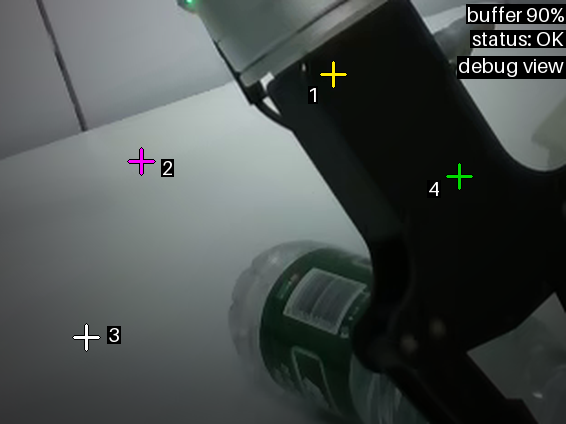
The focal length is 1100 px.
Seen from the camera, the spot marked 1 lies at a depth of 11.2 inches.
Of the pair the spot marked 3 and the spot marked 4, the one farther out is the spot marked 3.
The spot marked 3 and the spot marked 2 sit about 9.1 inches from each other.
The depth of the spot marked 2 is 29.5 inches.
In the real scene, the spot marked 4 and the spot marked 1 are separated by 1.7 inches, point to point.
